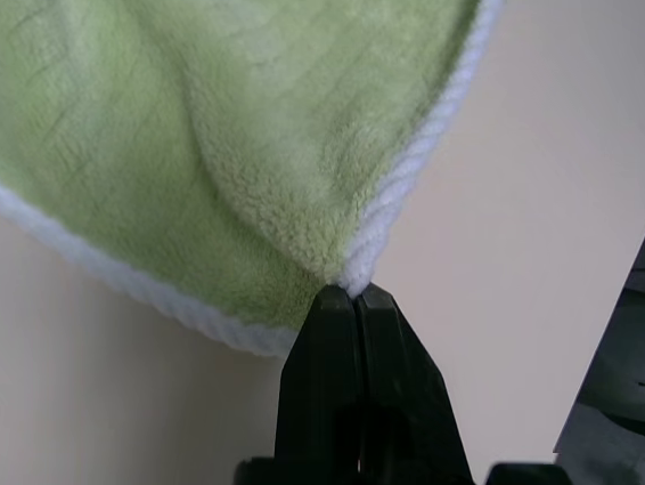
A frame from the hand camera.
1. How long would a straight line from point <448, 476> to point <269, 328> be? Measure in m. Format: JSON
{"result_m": 0.08}
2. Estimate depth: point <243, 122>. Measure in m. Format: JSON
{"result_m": 0.14}
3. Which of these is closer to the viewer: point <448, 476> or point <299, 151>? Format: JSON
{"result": "point <448, 476>"}
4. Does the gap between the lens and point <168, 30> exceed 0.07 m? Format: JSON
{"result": true}
